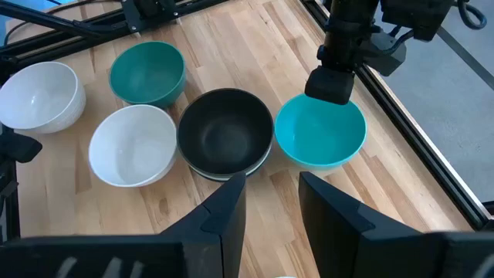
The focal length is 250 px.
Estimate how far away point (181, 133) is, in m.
0.414
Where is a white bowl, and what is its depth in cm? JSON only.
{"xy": [42, 93], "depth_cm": 52.9}
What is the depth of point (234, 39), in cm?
61.3
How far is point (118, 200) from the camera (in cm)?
46.9
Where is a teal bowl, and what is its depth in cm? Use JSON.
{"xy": [319, 127], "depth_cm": 46.5}
